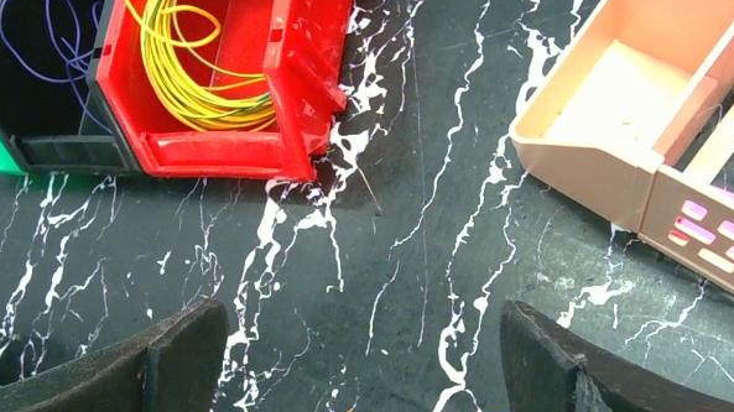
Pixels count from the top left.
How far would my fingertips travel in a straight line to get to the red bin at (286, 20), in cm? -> 17.3cm
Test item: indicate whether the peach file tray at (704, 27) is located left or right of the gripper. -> right
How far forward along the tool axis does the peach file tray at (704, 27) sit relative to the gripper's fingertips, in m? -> 0.130m
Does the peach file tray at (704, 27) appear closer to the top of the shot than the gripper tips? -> yes
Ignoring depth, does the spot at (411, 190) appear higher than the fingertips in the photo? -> yes
